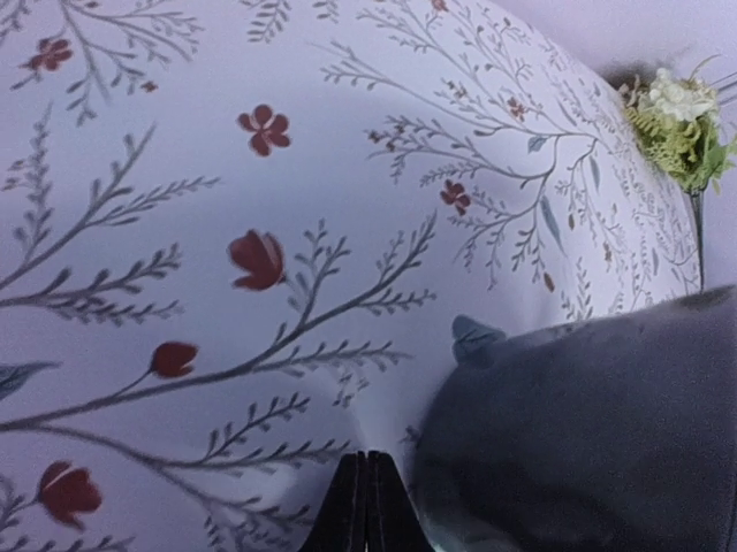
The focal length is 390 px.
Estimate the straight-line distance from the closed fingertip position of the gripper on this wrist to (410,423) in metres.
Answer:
0.02

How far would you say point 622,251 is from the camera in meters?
0.23

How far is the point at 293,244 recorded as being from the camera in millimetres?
103

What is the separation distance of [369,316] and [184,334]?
0.167 feet

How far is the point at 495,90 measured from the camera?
18.3cm

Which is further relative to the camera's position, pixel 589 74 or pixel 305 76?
pixel 589 74

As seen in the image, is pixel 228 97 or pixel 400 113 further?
pixel 400 113

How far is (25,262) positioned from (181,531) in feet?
0.23

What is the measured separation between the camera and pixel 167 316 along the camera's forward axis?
0.08 m

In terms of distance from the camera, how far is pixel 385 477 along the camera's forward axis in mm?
77

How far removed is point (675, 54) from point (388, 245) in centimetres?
46.4

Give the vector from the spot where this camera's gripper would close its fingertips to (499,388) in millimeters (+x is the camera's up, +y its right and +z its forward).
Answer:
(20, 36, 6)

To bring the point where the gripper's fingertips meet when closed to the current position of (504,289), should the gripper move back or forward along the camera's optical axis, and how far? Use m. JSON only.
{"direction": "forward", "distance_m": 0.053}

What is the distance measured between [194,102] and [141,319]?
0.06 meters

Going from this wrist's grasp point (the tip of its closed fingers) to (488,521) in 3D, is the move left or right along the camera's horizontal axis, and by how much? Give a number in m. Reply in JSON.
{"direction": "right", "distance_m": 0.032}

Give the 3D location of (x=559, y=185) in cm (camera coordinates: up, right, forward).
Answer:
(4.7, 10.6, 19.4)

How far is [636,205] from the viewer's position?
0.900 feet

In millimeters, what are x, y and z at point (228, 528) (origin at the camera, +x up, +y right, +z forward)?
(-62, -33, 76)

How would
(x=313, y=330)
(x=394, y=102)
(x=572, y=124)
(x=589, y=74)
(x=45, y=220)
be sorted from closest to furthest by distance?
(x=45, y=220), (x=313, y=330), (x=394, y=102), (x=572, y=124), (x=589, y=74)

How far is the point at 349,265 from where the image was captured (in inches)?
4.39

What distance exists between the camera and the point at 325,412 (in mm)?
97

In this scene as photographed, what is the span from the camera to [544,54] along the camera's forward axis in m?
0.24

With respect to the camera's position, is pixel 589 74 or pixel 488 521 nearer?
pixel 488 521

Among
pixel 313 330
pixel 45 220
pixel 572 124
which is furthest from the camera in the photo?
pixel 572 124

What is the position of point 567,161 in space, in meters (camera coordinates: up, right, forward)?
(0.066, 0.122, 0.209)

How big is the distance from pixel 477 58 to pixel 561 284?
4.93 inches

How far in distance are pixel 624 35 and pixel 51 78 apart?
1.425 ft
